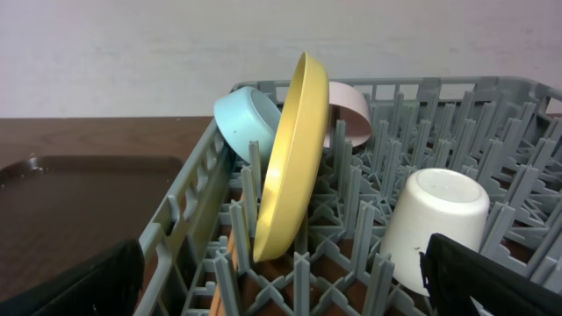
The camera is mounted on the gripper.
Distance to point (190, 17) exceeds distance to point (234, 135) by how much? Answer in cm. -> 18 cm
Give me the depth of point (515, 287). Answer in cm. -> 6 cm
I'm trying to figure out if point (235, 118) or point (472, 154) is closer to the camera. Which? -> point (235, 118)
